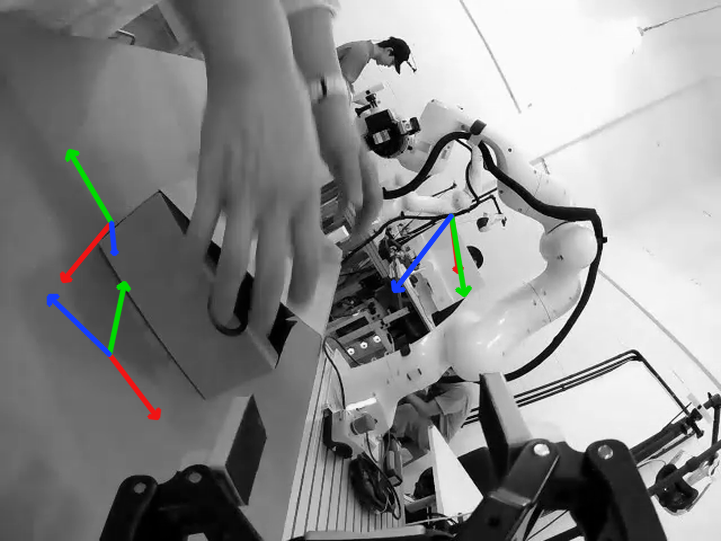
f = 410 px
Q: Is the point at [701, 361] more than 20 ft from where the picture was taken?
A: No.
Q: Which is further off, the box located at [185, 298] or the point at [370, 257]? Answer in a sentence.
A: Of the box located at [185, 298] and the point at [370, 257], the more distant from the viewpoint is the point at [370, 257].
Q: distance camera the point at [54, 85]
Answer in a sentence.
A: The point at [54, 85] appears at a camera distance of 1.0 ft.
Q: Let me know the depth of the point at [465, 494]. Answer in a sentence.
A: Along the camera's viewing axis, the point at [465, 494] is 4.0 ft out.
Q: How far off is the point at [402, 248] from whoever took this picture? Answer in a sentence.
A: The distance from the camera to the point at [402, 248] is 9.5 ft.
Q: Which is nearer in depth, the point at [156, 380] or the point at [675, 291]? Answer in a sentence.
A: Of the point at [675, 291] and the point at [156, 380], the one nearer the lens is the point at [156, 380].
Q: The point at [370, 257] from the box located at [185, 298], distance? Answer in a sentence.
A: The distance from the point at [370, 257] to the box located at [185, 298] is 7.1 ft.
